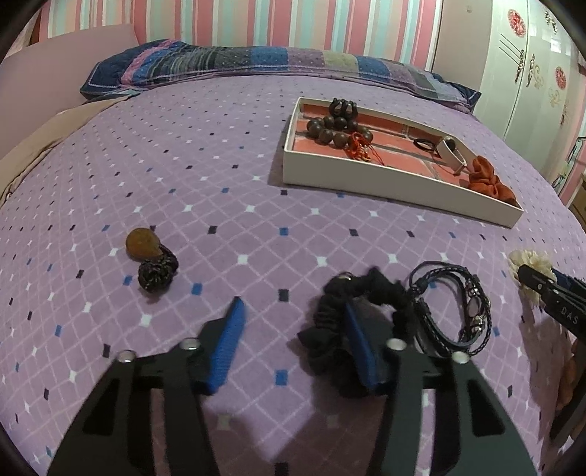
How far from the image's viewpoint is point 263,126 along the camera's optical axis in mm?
327

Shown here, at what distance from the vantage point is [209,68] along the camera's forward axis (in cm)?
76.5

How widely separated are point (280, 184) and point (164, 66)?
1107 millimetres

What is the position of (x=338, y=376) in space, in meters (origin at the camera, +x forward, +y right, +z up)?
(0.096, 0.022, -0.068)

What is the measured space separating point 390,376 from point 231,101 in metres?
0.557

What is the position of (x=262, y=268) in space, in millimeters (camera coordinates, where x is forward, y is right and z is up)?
(147, -20, -20)

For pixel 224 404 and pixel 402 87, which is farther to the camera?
pixel 402 87

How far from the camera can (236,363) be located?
10.3 centimetres

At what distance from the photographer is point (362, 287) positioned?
121 millimetres

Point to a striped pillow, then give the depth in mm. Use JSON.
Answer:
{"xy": [254, 65], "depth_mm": 783}

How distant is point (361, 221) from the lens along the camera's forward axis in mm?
187

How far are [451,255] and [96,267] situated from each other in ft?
0.956

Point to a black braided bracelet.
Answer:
[451, 305]

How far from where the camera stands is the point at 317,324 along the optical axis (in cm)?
11.4

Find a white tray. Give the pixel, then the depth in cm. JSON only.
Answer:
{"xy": [384, 180], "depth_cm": 20.0}

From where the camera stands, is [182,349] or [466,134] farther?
[466,134]

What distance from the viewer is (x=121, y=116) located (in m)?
0.437

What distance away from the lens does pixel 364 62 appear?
0.822 m

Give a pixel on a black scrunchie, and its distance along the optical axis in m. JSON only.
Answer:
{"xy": [329, 316], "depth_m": 0.112}

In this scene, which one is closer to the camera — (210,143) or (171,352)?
(171,352)

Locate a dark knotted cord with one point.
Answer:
(158, 271)

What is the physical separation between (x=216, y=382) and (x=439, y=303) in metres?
0.146
